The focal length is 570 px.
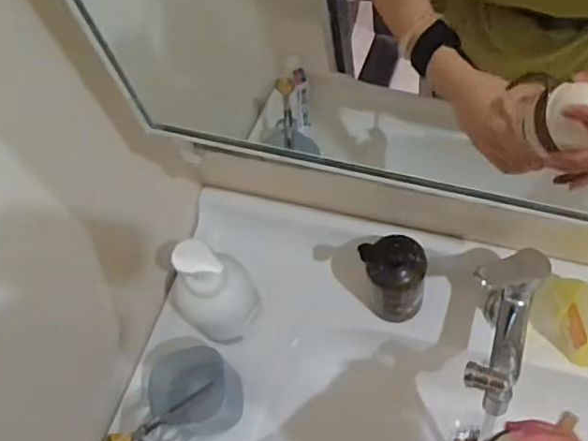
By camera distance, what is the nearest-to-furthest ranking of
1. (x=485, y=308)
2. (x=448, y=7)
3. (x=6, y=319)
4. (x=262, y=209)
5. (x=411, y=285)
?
(x=6, y=319) < (x=411, y=285) < (x=485, y=308) < (x=448, y=7) < (x=262, y=209)

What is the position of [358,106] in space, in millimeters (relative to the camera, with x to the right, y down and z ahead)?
(102, -175, 875)

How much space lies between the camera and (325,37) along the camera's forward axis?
1.086m

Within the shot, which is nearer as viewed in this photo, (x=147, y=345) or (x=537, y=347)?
(x=537, y=347)

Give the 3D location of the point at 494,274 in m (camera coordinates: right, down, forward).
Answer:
(0.208, 0.057, 0.565)

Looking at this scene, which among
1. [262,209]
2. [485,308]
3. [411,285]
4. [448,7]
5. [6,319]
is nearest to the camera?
[6,319]

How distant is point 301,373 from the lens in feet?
2.236

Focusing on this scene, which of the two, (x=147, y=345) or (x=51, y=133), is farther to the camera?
(x=147, y=345)

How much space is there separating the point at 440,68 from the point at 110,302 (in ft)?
1.428

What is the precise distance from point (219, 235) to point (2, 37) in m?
0.316

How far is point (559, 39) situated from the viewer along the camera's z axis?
677mm

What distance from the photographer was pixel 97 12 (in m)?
0.501

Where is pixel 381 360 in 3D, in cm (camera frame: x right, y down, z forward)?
(11.7, 18.3, 73.9)

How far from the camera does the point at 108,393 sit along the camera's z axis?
2.195ft

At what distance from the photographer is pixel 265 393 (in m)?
0.674

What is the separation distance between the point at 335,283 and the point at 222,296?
164 millimetres

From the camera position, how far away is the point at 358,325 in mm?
696

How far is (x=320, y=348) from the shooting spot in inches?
27.07

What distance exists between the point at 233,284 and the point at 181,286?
5.2 centimetres

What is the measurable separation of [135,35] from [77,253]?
211 mm

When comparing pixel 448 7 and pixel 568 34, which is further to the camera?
pixel 448 7

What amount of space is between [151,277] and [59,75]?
234 millimetres

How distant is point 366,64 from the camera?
1697 millimetres
